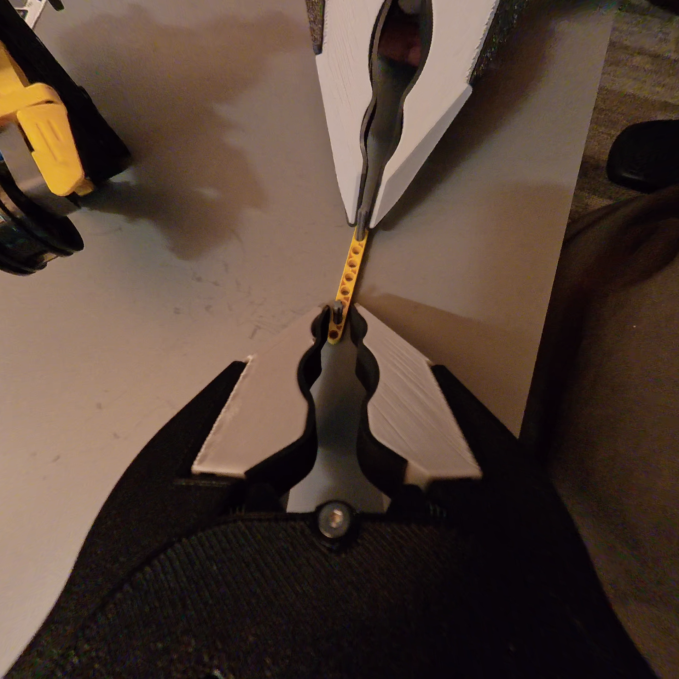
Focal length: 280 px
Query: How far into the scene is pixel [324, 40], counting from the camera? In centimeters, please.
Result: 11.0
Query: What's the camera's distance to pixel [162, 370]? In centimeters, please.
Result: 14.9
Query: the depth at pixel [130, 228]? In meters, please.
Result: 0.168
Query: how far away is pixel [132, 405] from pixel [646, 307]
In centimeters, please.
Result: 24.3
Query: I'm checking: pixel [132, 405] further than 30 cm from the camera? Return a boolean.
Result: false
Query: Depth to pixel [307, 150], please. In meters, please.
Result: 0.178
